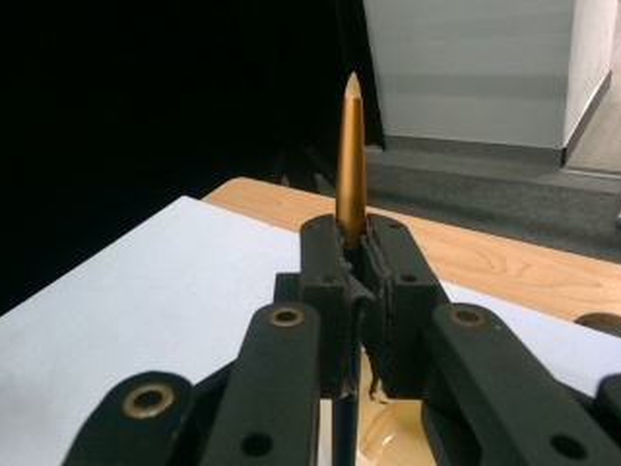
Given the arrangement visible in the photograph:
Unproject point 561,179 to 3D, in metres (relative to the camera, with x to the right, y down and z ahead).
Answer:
(0.886, -0.188, 1.476)

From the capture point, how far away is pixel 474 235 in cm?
43.6

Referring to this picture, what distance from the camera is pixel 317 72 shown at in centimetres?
135.3

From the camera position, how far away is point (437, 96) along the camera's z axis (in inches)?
66.47

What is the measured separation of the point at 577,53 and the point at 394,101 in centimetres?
68.5

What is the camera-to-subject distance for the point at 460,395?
62 mm

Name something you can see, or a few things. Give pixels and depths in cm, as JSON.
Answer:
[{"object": "slim pencil", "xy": [350, 154], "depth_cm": 11.0}]

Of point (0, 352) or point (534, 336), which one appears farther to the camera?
point (0, 352)

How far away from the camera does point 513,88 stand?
148.9 centimetres

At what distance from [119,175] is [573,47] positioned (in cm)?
141.8

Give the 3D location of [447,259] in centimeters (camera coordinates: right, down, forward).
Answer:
(13.6, 2.6, 41.9)

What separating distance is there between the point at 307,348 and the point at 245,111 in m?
1.352

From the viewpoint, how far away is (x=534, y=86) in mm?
1440

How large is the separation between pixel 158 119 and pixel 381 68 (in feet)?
3.457

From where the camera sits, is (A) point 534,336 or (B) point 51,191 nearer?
(A) point 534,336

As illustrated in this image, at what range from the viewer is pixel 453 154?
1783 millimetres

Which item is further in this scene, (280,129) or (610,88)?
(610,88)

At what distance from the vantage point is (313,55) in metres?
1.324
